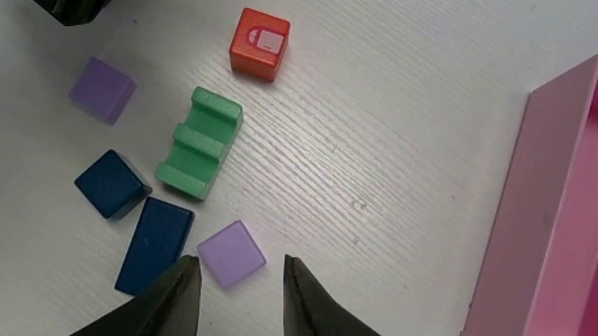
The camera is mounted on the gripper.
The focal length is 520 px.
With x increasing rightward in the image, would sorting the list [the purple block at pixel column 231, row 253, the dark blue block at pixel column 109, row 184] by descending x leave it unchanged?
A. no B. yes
B
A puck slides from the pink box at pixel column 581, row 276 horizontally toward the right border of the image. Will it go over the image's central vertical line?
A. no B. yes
A
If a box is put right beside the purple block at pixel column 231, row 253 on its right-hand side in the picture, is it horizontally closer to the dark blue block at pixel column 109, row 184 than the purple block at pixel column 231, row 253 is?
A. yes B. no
B
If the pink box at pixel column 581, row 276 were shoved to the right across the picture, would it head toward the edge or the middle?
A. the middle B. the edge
B
